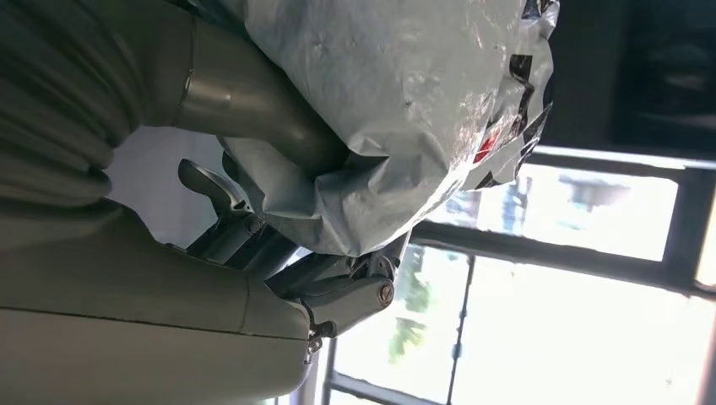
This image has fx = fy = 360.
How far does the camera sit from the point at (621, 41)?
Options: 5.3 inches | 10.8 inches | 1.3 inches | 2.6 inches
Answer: 10.8 inches
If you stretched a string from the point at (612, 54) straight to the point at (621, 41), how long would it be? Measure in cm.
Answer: 1.1 centimeters
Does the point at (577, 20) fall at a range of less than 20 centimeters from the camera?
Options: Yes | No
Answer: No
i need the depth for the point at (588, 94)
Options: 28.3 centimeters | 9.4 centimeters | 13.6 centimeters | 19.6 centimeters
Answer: 28.3 centimeters
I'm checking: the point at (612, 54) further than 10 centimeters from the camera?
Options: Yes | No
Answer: Yes
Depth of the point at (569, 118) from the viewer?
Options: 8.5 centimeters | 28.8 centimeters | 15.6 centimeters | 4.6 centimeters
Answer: 28.8 centimeters
